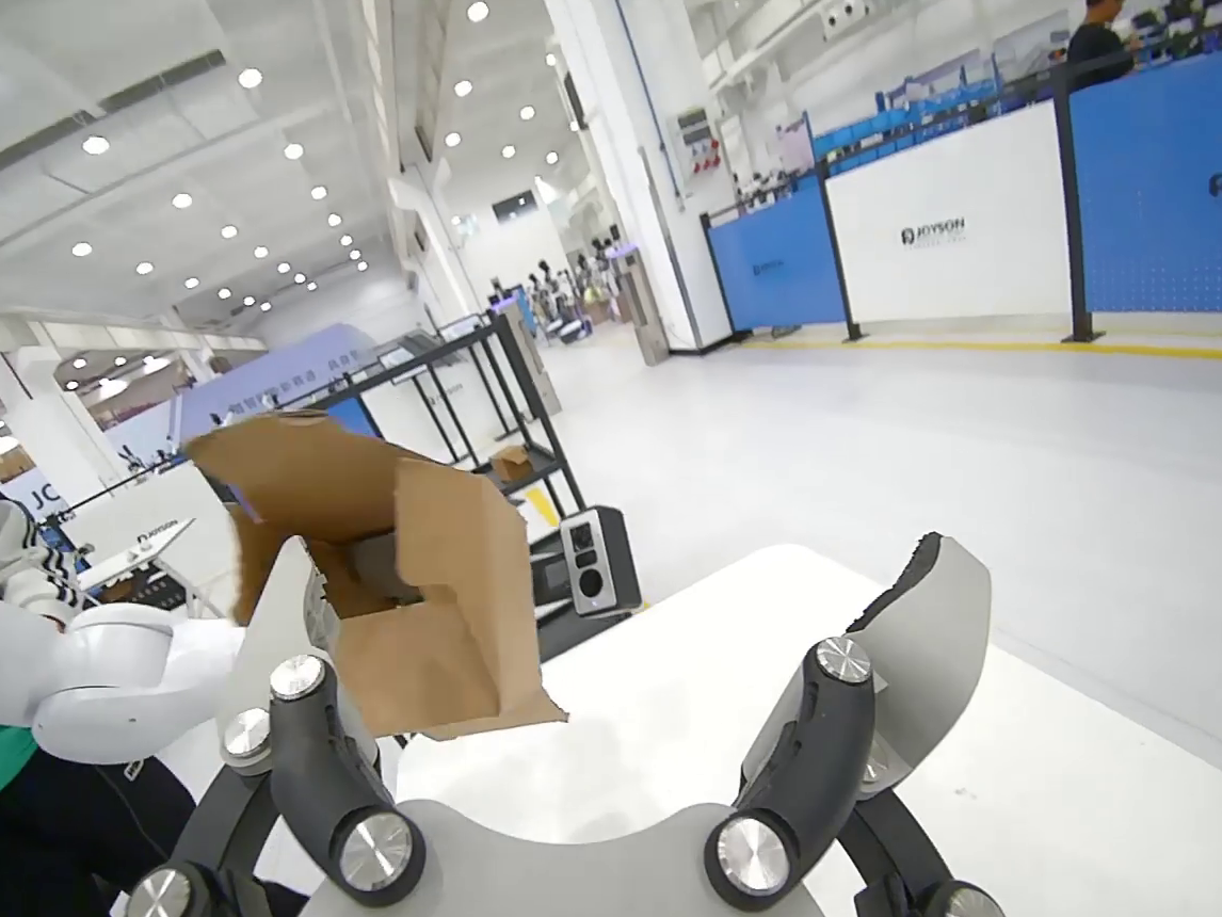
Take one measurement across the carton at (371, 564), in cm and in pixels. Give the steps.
Actual size: about 9.7 cm
Edges: (343, 429), (407, 733)
Apparent size = sqrt((407 - 343)^2 + (733 - 429)^2) = 311 px
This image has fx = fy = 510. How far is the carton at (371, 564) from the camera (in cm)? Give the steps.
Distance = focal length * actual size / apparent size = 510 * 9.7 / 311 = 15.9 cm
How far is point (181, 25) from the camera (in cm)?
291.4
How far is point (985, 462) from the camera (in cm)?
173.7
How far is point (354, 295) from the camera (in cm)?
561.7
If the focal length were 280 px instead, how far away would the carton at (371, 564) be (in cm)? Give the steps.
Distance = focal length * actual size / apparent size = 280 * 9.7 / 311 = 8.7 cm
